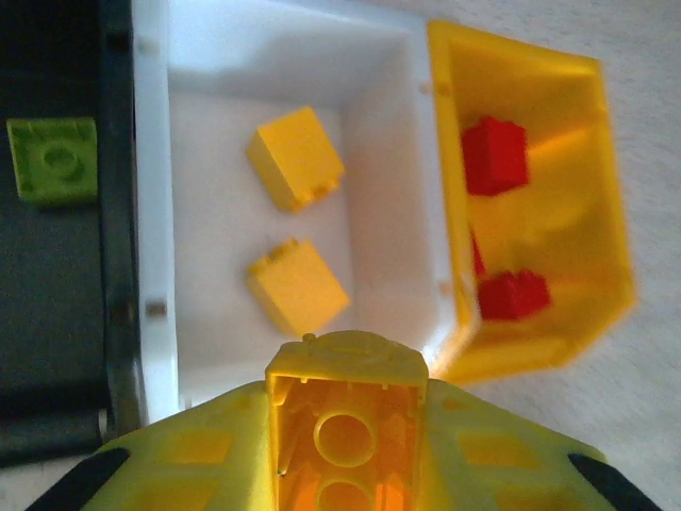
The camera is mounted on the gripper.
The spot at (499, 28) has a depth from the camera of 32 centimeters.
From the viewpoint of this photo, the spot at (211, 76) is 20 centimeters away.
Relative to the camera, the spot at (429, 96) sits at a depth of 18 centimeters.
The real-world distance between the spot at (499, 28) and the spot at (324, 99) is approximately 18 centimeters.
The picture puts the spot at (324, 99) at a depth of 23 centimeters.
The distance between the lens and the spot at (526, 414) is 28 centimeters.
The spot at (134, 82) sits 14 centimeters from the camera.
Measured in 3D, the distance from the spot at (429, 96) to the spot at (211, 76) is 11 centimeters.
